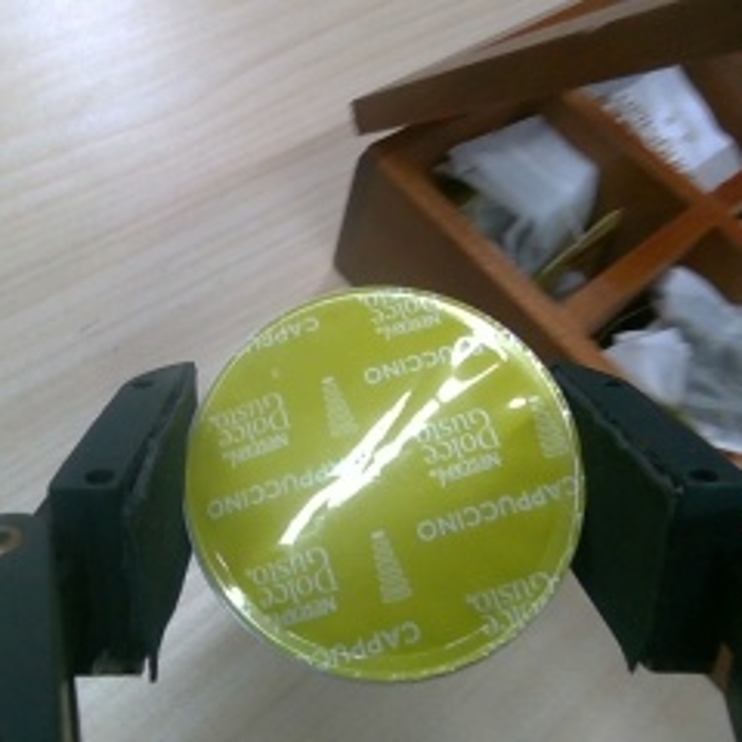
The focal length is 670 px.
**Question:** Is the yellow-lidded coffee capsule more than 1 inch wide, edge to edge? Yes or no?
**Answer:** yes

